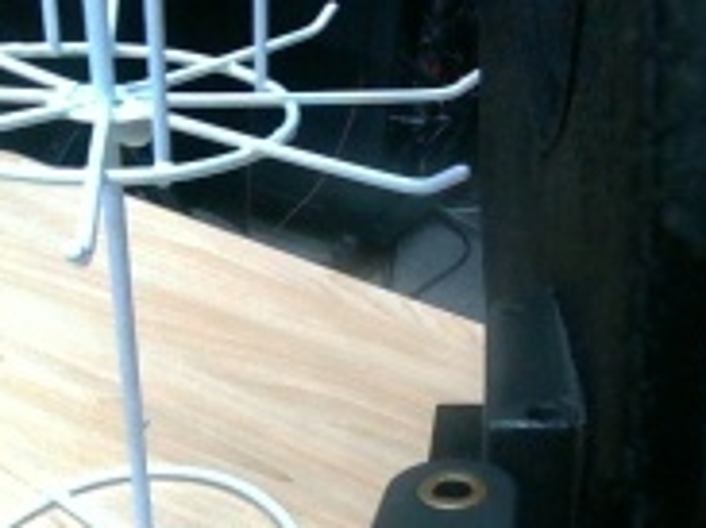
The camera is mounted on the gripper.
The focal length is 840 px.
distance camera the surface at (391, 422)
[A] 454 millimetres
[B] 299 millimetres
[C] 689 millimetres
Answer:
A
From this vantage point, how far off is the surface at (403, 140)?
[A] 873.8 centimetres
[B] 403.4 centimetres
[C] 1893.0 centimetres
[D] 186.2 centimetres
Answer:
D
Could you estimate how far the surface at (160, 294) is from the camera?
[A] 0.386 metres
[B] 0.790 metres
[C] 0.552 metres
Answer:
C
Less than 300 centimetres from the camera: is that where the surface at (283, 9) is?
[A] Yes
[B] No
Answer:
A
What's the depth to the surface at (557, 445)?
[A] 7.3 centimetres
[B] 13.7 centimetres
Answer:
A
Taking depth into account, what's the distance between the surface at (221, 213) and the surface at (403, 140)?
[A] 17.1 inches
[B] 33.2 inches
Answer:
A
